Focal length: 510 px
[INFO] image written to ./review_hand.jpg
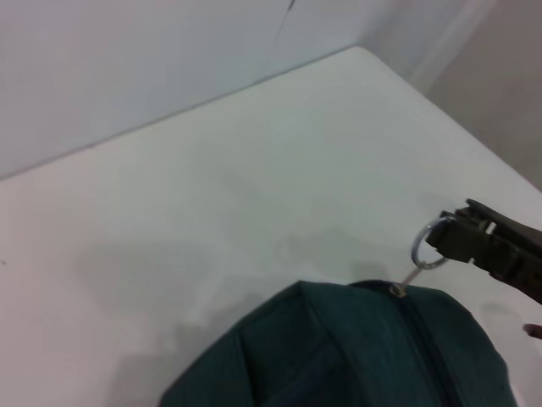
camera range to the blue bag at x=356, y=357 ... 8.6in.
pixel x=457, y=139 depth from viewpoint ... 30.0in.
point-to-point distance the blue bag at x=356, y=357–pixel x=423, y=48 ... 40.0in.
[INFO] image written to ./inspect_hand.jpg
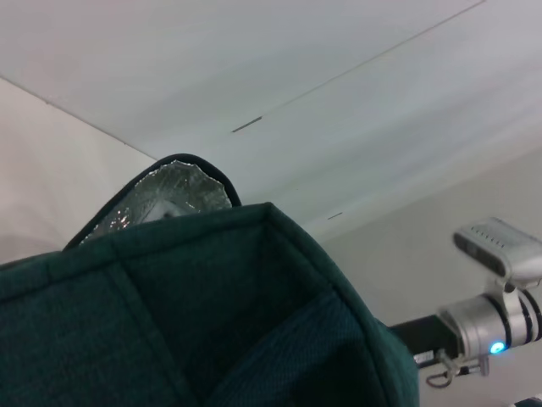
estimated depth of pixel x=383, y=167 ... 41.4in.
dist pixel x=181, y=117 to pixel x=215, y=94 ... 2.0in.
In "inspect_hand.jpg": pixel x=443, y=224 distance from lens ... 58.7in.
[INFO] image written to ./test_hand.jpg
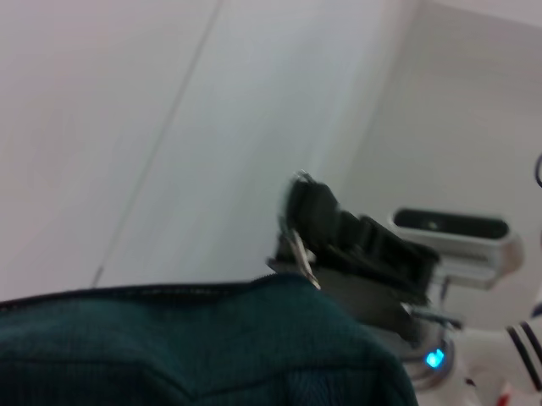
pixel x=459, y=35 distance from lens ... 60.2in.
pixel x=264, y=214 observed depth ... 40.3in.
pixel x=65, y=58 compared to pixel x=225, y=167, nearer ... Pixel x=65, y=58.
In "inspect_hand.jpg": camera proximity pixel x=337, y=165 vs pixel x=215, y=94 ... Pixel x=215, y=94.
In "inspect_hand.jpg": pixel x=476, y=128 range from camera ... 40.2in.
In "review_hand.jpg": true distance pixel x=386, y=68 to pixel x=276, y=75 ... 9.1in.
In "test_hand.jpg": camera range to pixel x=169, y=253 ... 29.3in.
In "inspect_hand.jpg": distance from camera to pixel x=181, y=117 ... 23.2in.
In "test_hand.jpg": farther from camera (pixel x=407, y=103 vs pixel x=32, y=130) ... Pixel x=407, y=103.
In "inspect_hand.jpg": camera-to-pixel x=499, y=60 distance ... 29.6in.
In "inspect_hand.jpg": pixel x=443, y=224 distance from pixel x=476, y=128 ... 20.6in.
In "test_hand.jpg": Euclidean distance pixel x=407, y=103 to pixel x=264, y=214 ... 28.3in.
